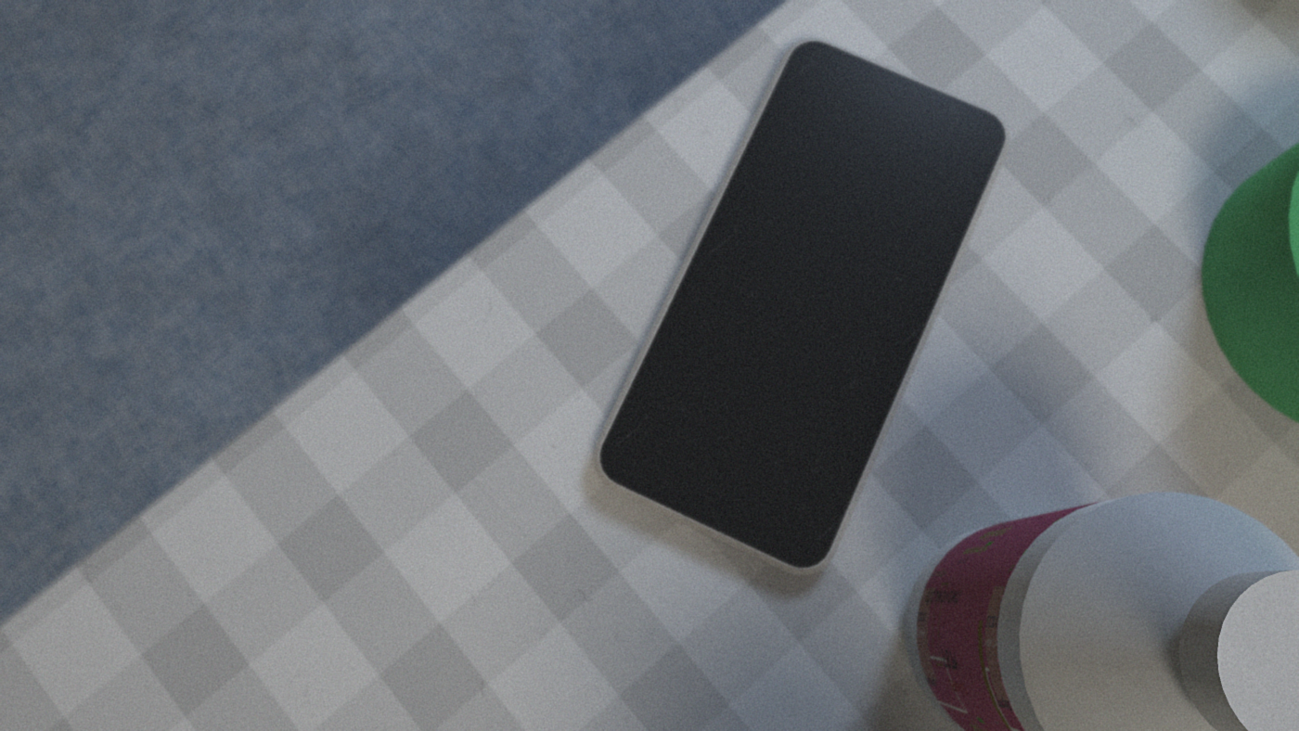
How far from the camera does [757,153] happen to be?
0.34m

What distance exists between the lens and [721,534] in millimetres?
315

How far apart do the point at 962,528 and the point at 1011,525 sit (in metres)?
0.05

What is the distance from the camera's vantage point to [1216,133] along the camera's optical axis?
34.9 cm

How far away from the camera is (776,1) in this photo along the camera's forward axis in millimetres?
1267

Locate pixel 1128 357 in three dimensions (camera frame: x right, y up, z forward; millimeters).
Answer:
(146, 2, 334)

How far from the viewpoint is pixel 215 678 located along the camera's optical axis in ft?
1.03

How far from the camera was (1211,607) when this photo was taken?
0.595ft

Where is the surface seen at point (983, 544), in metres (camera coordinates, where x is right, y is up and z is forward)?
(0.084, -0.045, 0.276)

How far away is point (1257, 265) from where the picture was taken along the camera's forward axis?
0.31 metres

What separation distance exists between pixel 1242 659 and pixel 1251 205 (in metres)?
0.19

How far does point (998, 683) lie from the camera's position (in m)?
0.23

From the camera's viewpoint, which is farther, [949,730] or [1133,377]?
[1133,377]

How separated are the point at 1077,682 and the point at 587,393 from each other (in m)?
0.17

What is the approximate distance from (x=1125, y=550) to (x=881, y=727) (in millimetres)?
125

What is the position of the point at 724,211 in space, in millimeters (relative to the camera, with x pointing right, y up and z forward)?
(23, 47, 335)

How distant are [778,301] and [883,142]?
0.06 meters

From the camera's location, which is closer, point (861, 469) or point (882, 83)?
point (861, 469)

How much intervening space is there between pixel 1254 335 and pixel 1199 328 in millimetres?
21

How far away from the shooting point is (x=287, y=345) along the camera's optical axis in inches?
46.66
